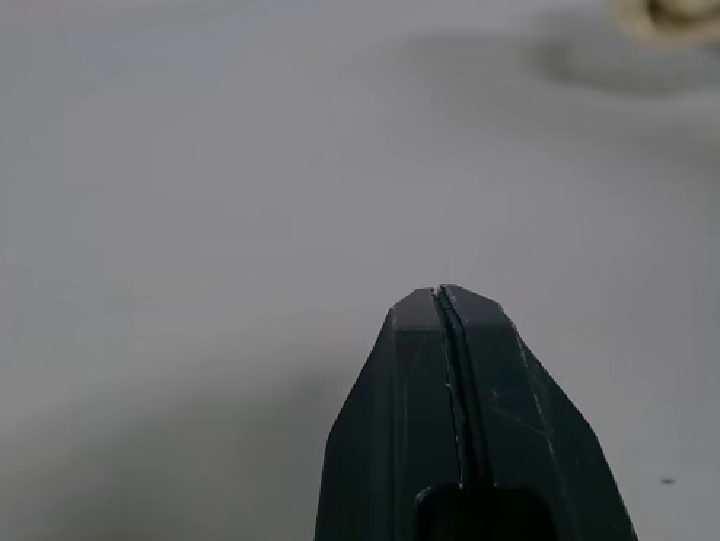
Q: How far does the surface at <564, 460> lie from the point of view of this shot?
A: ~6.1cm.
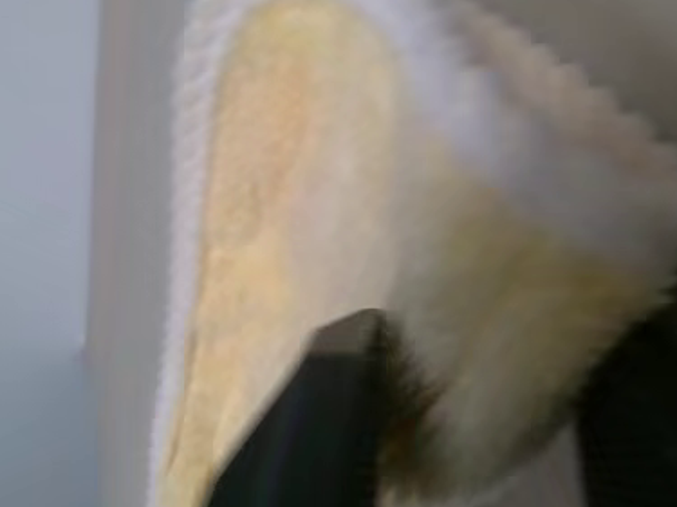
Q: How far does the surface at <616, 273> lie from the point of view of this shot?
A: ~6.5cm.
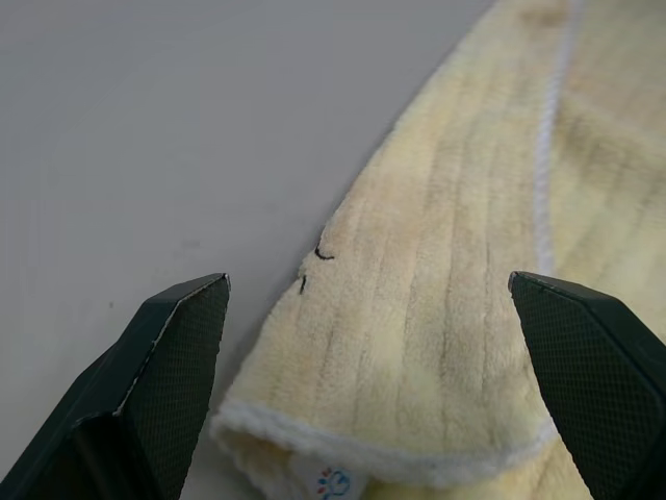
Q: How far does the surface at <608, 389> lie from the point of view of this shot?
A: ~6.7cm.
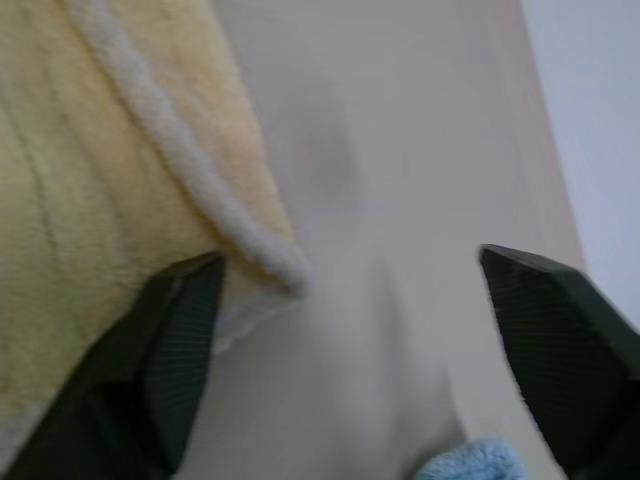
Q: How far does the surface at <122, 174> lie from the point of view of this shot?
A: ~8.9cm.
